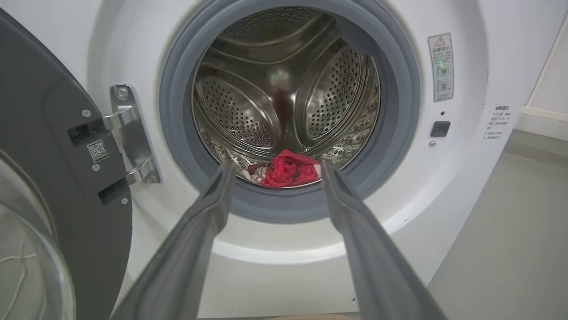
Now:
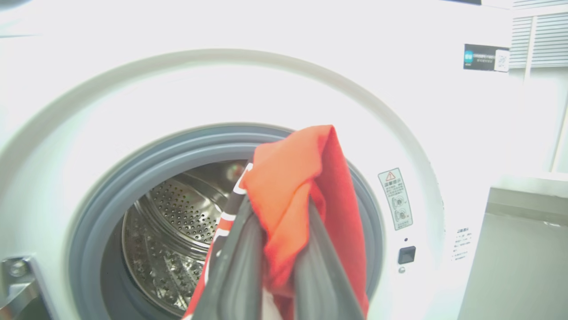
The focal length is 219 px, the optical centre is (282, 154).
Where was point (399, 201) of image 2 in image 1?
[444, 70]
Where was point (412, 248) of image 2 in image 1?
[447, 123]
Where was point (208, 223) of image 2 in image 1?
[251, 125]
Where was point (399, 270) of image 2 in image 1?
[430, 143]
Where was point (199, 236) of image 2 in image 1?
[242, 137]
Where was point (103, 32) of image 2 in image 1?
out of view
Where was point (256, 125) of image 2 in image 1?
out of view
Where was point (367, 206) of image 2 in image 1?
[411, 70]
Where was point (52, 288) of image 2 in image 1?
[146, 115]
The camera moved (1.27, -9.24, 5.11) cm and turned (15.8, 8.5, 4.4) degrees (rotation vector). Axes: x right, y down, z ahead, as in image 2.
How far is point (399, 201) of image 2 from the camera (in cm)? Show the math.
Same point in image 1: (444, 70)
Lens distortion: small
Without the rotation = (444, 70) rotated by (-15.8, -8.5, -4.4) degrees = (386, 129)
Shift in y = 129 - 201 = -72 px
Pixels from centre = 129 - 154 = -25 px
Depth = (focal length * move down - pixels from centre * move ahead) / shift = (219 * (-9.24) - (-25) * 5.11) / (-72) = (-2023.56 - (-127.75)) / (-72) = -1895.81 / (-72) = 26.3 cm
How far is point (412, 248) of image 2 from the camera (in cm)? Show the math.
Same point in image 1: (447, 123)
Lens distortion: small
Without the rotation = (447, 123) rotated by (-15.8, -8.5, -4.4) degrees = (400, 174)
Shift in y = 174 - 248 = -74 px
Pixels from centre = 174 - 154 = 20 px
Depth = (focal length * move down - pixels from centre * move ahead) / shift = (219 * (-9.24) - 20 * 5.11) / (-74) = (-2023.56 - 102.2) / (-74) = -2125.76 / (-74) = 28.7 cm
